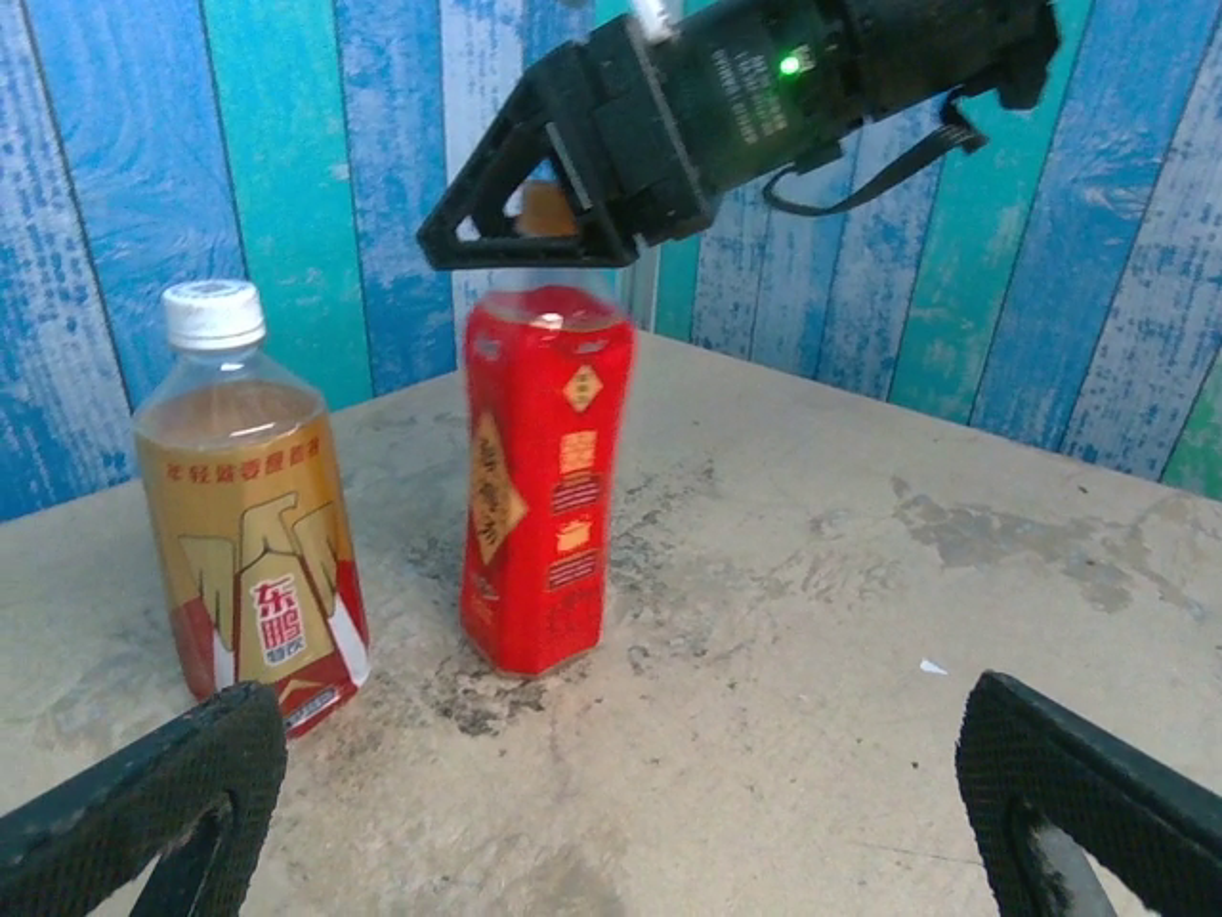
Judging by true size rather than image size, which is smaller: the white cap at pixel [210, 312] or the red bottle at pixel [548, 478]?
The white cap.
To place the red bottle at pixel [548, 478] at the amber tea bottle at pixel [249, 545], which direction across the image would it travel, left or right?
Left.
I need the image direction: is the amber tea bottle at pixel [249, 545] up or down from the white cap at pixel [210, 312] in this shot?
Down.
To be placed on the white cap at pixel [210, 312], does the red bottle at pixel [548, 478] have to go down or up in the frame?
Up.
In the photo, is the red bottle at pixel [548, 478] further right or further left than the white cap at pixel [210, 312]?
Right.
